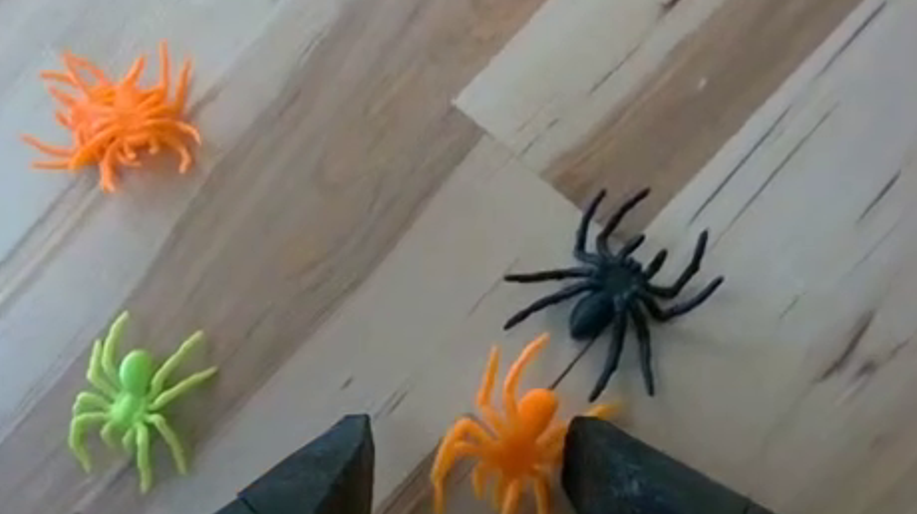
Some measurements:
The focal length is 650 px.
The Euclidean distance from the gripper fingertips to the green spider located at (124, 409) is 0.07 m.
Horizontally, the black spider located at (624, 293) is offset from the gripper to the right.
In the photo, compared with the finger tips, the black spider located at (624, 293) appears higher.
